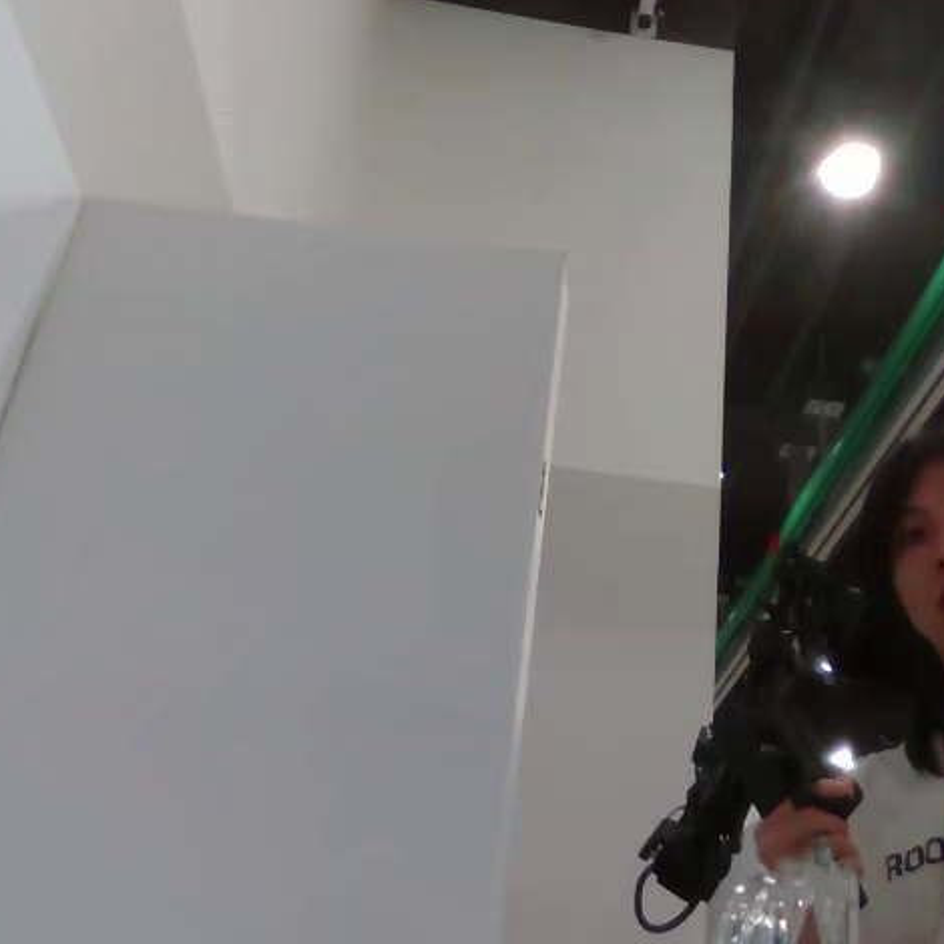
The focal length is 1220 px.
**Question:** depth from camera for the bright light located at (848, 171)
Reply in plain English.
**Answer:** I'd say 12.3 ft.

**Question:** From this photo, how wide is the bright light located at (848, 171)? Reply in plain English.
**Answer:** I'd say 0.6 ft.

